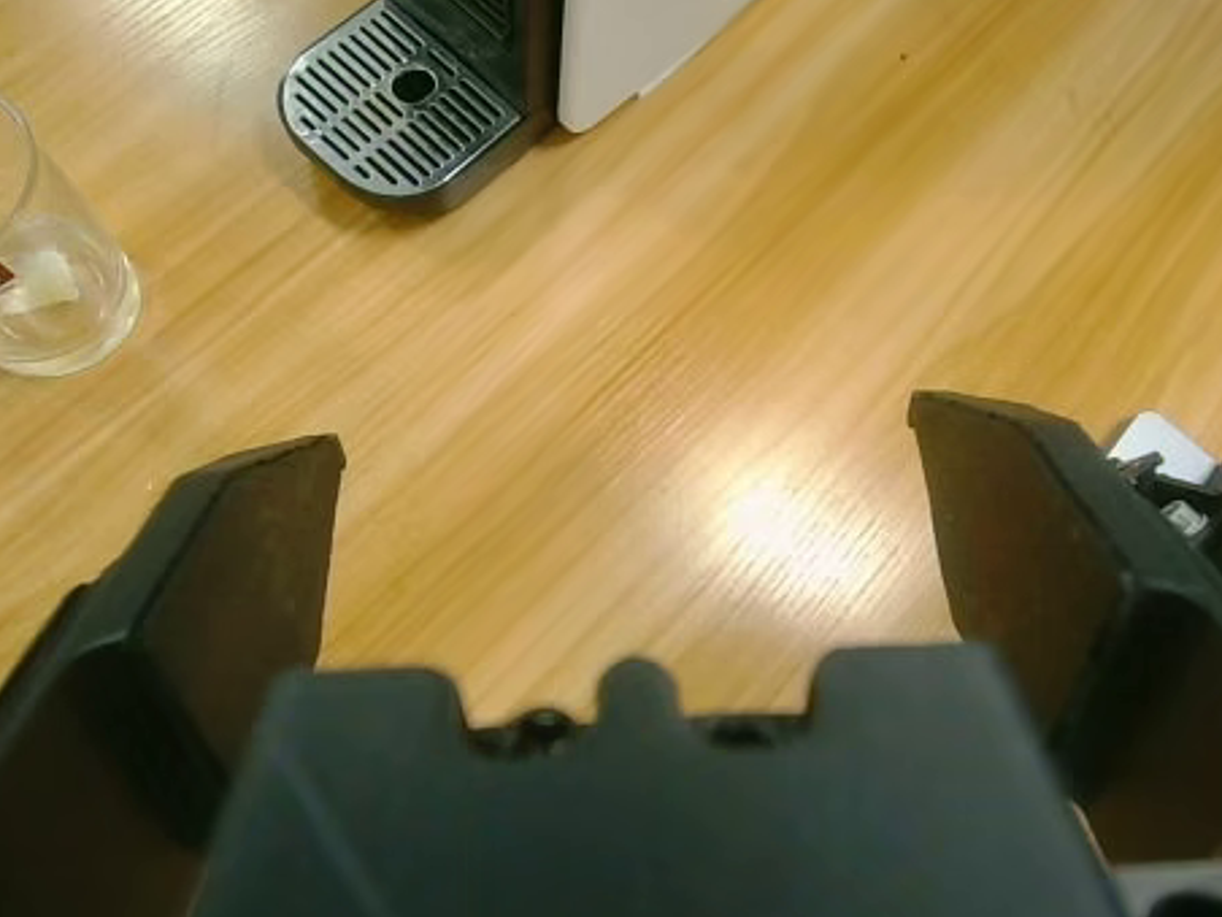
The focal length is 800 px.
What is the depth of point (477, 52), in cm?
32.7
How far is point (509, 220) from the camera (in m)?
0.355
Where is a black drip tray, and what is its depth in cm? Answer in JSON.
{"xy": [377, 96], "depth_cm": 33.4}
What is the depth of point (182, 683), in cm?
8.0
